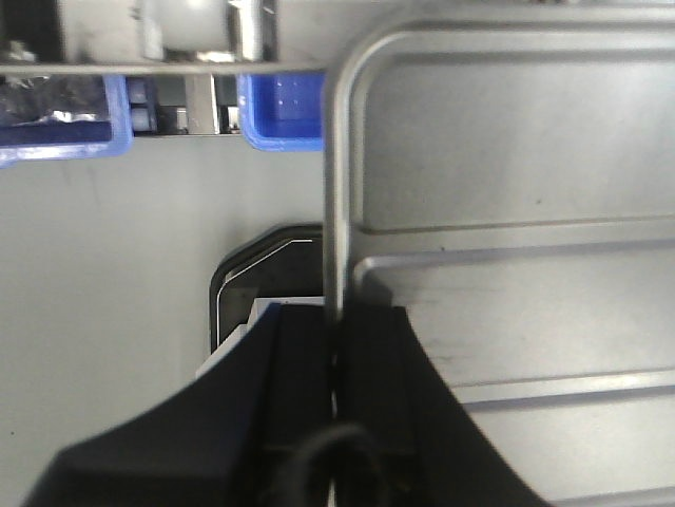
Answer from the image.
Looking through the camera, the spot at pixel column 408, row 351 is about 10.0 cm away.
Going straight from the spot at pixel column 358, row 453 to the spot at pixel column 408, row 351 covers 2.7 cm.
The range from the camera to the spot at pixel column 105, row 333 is 91.7 cm.
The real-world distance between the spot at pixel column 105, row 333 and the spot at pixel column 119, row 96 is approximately 52.7 cm.
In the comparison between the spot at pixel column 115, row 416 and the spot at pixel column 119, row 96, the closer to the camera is the spot at pixel column 119, row 96.
